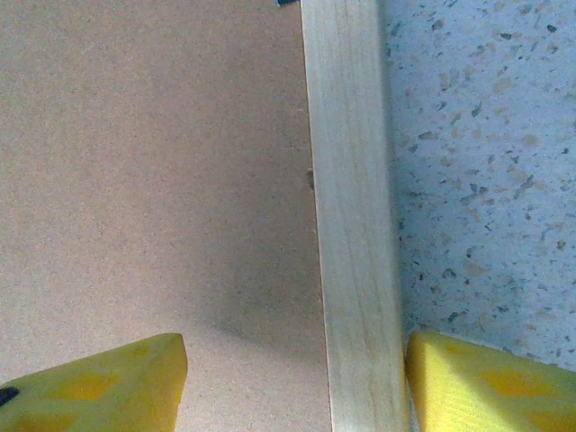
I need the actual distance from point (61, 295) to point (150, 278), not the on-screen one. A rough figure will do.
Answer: 4 cm
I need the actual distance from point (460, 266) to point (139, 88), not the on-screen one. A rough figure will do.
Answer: 12 cm
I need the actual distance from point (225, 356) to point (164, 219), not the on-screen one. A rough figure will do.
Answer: 5 cm
